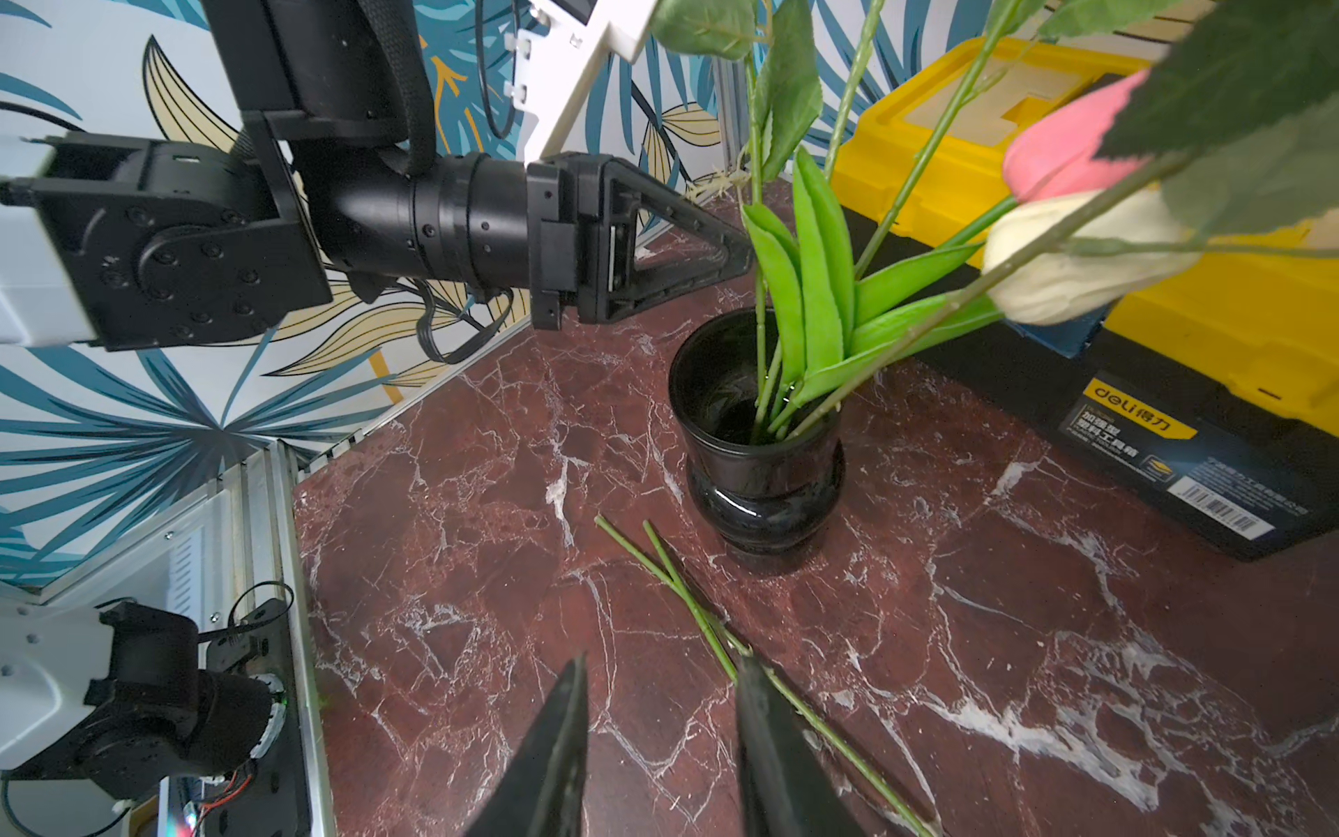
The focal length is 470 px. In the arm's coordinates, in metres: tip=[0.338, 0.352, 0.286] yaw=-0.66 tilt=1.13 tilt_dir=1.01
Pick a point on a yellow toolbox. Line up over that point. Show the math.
Yellow toolbox: pixel (1211, 353)
Going straight down, the gripper lands at: (741, 765)
Gap right in the image ≈ 0.257 m
Gap up in the image ≈ 0.150 m
Image right, in the arm's axes = (cos(yaw), sin(yaw)) = (cos(-0.66), sin(-0.66)) = (0.790, -0.613)
Image up, in the arm's axes = (-sin(yaw), cos(yaw)) = (0.613, 0.790)
Move = gap right × image right + gap up × image up = 0.257 × (0.790, -0.613) + 0.150 × (0.613, 0.790) = (0.295, -0.039) m
Goal = tip + move = (0.338, 0.352) + (0.295, -0.039) = (0.633, 0.313) m
Length of the move = √(0.295² + (-0.039)²) = 0.298 m
Already lined up (within 0.02 m)? 0.298 ≥ 0.02, so no
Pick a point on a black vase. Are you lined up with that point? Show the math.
Black vase: pixel (764, 492)
Going straight down, the gripper lands at: (741, 765)
Gap right in the image ≈ 0.032 m
Gap up in the image ≈ 0.109 m
Image right, in the arm's axes = (cos(yaw), sin(yaw)) = (cos(-0.66), sin(-0.66)) = (0.790, -0.613)
Image up, in the arm's axes = (-sin(yaw), cos(yaw)) = (0.613, 0.790)
Move = gap right × image right + gap up × image up = 0.032 × (0.790, -0.613) + 0.109 × (0.613, 0.790) = (0.092, 0.066) m
Goal = tip + move = (0.338, 0.352) + (0.092, 0.066) = (0.430, 0.418) m
Length of the move = √(0.092² + 0.066²) = 0.113 m
Lined up (within 0.02 m)? 0.113 ≥ 0.02, so no
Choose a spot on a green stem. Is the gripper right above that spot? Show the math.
Green stem: pixel (1071, 222)
Going straight down, the gripper lands at: (741, 765)
Gap right in the image ≈ 0.104 m
Gap up in the image ≈ 0.085 m
Image right, in the arm's axes = (cos(yaw), sin(yaw)) = (cos(-0.66), sin(-0.66)) = (0.790, -0.613)
Image up, in the arm's axes = (-sin(yaw), cos(yaw)) = (0.613, 0.790)
Move = gap right × image right + gap up × image up = 0.104 × (0.790, -0.613) + 0.085 × (0.613, 0.790) = (0.134, 0.003) m
Goal = tip + move = (0.338, 0.352) + (0.134, 0.003) = (0.472, 0.355) m
Length of the move = √(0.134² + 0.003²) = 0.134 m
Lined up (within 0.02 m)? 0.134 ≥ 0.02, so no
